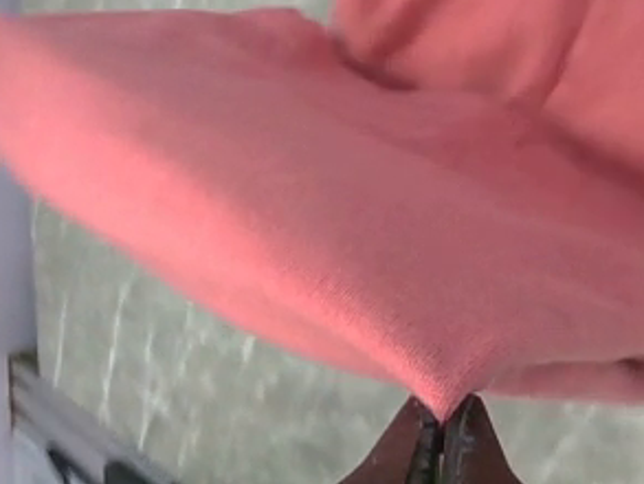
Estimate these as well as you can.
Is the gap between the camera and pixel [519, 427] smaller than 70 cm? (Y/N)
Y
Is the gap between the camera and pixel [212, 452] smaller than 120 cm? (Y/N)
Y
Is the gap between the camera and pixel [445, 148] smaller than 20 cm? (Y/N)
N
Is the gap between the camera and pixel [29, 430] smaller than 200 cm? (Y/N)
Y
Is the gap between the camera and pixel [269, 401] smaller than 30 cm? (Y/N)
N
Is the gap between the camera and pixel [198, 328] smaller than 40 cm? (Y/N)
N
